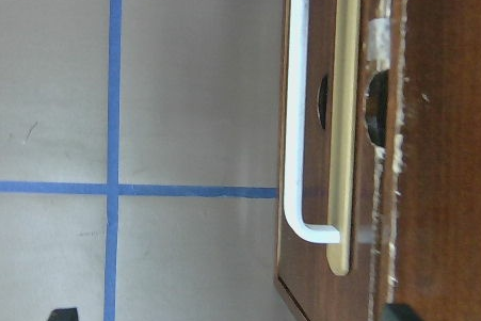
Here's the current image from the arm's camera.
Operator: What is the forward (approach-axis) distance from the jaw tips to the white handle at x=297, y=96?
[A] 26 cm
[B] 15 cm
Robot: B
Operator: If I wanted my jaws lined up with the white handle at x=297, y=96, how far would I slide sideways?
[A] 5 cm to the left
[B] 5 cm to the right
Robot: B
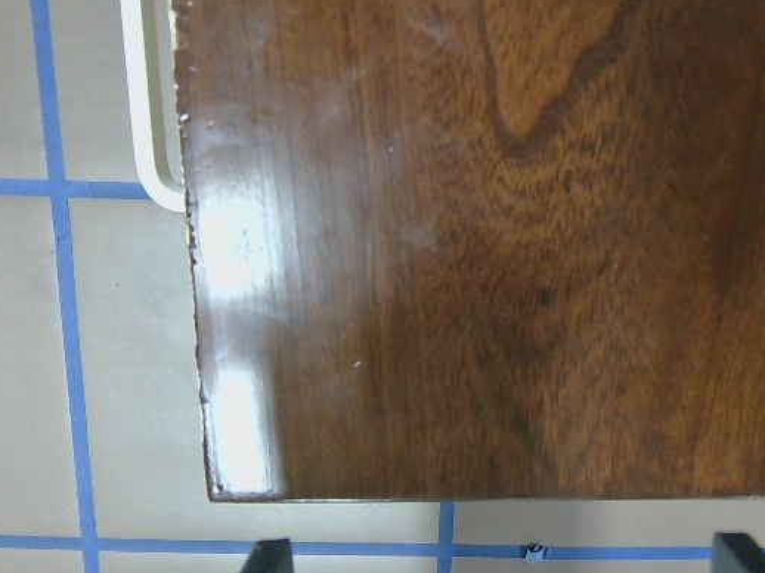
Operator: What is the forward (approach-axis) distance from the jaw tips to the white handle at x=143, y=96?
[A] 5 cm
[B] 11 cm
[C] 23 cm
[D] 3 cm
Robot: B
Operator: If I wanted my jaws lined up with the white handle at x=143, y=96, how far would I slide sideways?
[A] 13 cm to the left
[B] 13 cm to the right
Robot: A
